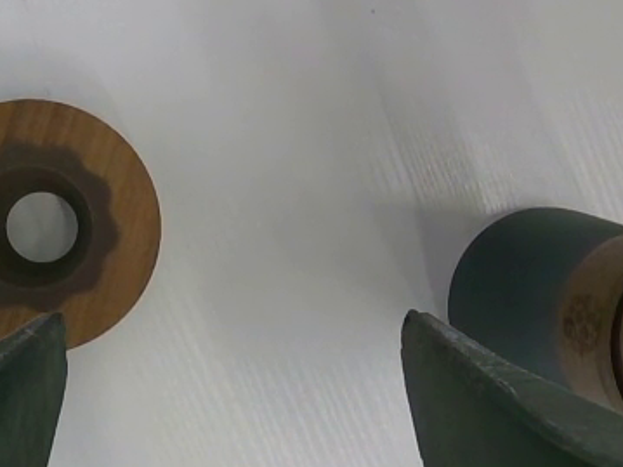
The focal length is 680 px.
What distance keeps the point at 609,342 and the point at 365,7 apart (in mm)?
182

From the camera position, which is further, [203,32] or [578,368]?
[203,32]

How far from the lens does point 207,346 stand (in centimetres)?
29.4

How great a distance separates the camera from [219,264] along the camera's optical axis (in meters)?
0.295

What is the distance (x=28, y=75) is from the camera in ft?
0.908

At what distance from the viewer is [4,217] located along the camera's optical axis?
26.9cm

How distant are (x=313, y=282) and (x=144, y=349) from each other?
8.0cm

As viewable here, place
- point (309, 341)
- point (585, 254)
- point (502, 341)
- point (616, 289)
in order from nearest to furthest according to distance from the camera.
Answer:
1. point (616, 289)
2. point (585, 254)
3. point (502, 341)
4. point (309, 341)

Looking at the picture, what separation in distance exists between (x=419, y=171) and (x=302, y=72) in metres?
0.069

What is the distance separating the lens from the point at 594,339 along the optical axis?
21.1cm

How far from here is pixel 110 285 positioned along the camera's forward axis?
262mm

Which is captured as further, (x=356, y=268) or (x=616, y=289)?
(x=356, y=268)

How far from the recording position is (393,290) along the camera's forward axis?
1.025 ft

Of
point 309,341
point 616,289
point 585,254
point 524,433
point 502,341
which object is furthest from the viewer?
point 309,341

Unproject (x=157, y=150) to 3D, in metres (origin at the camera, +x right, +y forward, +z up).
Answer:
(-0.067, 0.289, 0.036)

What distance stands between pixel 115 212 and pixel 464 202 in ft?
0.518

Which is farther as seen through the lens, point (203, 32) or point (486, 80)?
point (486, 80)

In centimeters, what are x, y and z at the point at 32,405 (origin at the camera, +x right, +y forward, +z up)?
(-5.1, 11.8, -3.1)

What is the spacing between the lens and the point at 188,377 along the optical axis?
11.49 inches

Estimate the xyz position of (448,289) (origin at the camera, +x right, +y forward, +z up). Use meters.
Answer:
(0.062, 0.319, -0.026)

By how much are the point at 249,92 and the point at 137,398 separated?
14.2cm

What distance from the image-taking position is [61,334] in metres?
0.140

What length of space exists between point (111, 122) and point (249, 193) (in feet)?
0.218
